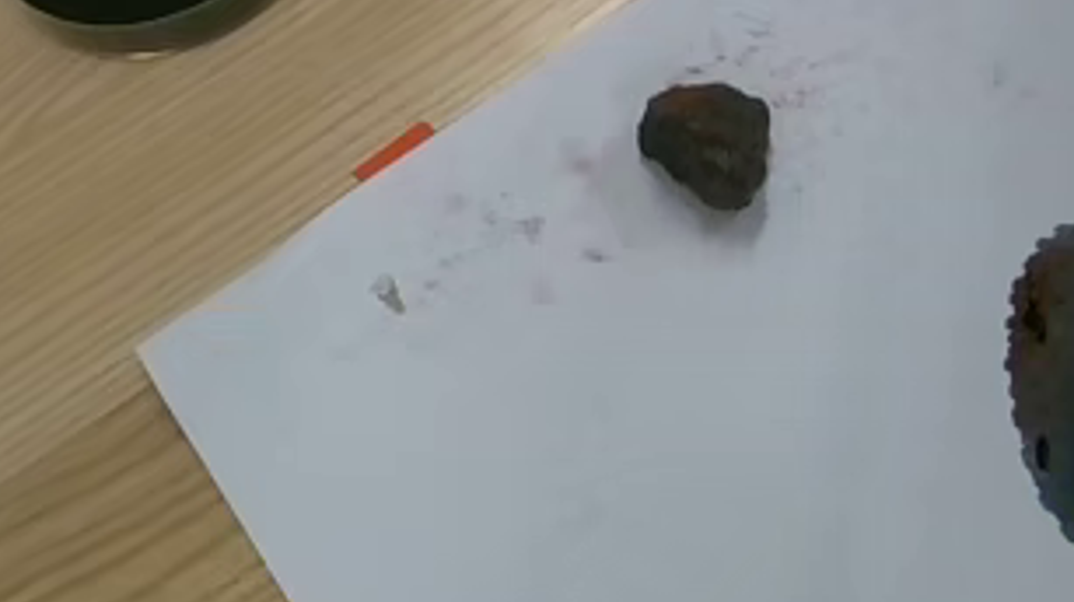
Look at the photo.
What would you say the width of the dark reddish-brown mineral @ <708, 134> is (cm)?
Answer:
Looks like 2.6 centimeters.
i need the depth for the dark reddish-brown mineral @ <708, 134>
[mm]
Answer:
That's 268 millimeters.
